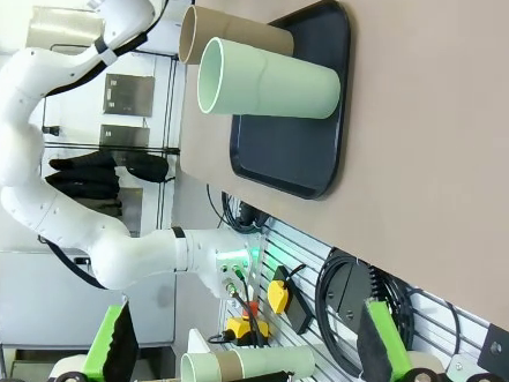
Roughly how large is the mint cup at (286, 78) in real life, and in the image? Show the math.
Real size ≈ 17.1 cm
Endpoints: (199, 75), (338, 81)
Apparent size = √((338 − 199)² + (81 − 75)²) = 139 px
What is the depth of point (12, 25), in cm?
367.6
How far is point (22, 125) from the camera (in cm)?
79.4
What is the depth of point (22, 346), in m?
4.107
